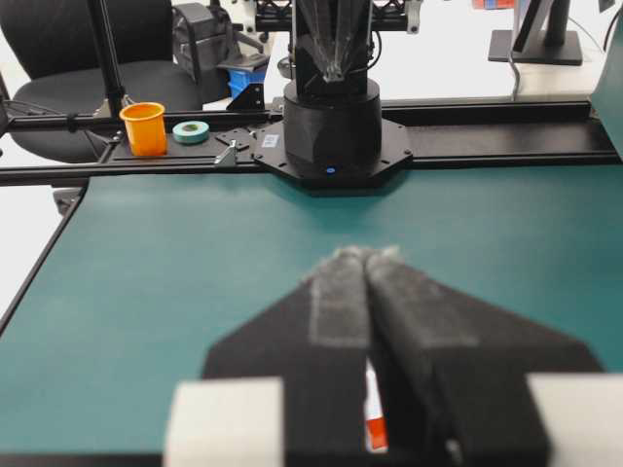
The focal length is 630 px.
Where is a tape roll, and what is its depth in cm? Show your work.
Location: (192, 131)
Edges: (172, 132), (208, 132)
Apparent size = 208 - 172 = 36 px
Actual size ~ 4.9 cm
Depth = focal length * actual size / apparent size = 630 * 4.9 / 36 = 85.8 cm
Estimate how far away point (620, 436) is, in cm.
6.9
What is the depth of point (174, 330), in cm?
55.5
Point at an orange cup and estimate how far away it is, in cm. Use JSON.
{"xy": [147, 129], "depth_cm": 82.3}
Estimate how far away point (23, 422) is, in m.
0.474
